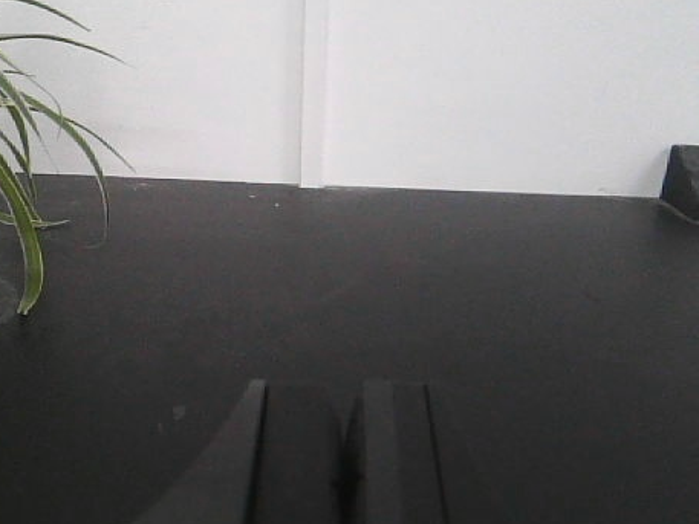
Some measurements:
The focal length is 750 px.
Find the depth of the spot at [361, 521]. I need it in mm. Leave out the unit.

84

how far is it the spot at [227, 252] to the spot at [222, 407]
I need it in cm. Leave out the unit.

24.8

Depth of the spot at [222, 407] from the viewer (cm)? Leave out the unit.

45.1

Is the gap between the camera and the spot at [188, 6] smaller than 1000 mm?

Yes.

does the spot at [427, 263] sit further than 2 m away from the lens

No.

